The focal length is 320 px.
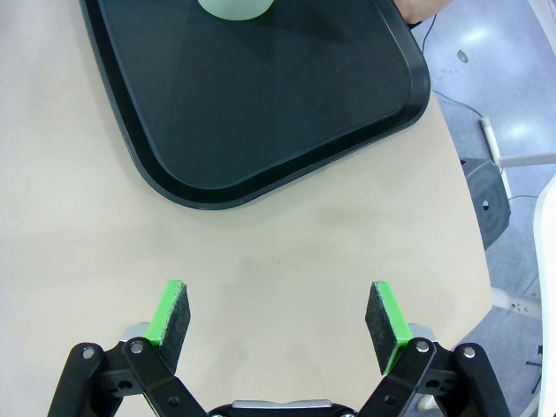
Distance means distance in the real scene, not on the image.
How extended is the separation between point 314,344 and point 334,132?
17.7 cm

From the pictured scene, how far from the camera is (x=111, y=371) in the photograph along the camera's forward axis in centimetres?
7.9

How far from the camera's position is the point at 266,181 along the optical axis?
22.9 centimetres

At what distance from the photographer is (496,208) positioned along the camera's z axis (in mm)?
917

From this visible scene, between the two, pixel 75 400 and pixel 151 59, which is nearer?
pixel 75 400

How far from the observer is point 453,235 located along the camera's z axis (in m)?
0.296

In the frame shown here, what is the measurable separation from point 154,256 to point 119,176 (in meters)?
0.064

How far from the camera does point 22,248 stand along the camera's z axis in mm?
189

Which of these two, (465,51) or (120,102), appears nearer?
(120,102)

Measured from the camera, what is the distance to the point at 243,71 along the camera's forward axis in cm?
23.2

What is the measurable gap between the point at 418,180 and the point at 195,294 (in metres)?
0.222

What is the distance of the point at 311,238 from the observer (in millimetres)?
253

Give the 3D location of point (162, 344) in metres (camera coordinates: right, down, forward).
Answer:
(-0.037, 0.044, 0.092)

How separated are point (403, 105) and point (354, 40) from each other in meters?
0.075

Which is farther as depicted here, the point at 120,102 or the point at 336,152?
the point at 336,152

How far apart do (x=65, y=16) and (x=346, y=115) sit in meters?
0.261

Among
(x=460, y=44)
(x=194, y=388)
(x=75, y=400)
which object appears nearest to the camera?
(x=75, y=400)

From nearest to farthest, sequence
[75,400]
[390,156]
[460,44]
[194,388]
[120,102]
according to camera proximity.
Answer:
1. [75,400]
2. [120,102]
3. [194,388]
4. [390,156]
5. [460,44]

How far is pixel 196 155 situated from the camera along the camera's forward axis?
0.734 ft

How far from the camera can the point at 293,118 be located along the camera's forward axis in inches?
9.55

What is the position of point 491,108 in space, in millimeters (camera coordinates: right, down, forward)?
(1191, -567, 1440)

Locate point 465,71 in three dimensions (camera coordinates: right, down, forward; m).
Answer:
(1.000, -0.742, 1.393)

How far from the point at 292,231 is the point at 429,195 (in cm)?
14.4
